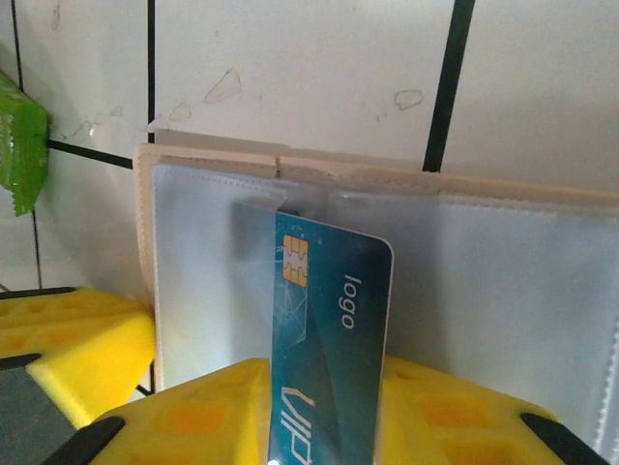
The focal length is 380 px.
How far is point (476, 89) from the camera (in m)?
0.077
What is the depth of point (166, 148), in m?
0.131
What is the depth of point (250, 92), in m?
0.108
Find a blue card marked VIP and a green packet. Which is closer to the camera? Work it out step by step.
Blue card marked VIP: pixel (332, 270), depth ≈ 8.1 cm
Green packet: pixel (22, 116), depth ≈ 15.8 cm
Comparison: 8.1 < 15.8
Closer to the camera: blue card marked VIP
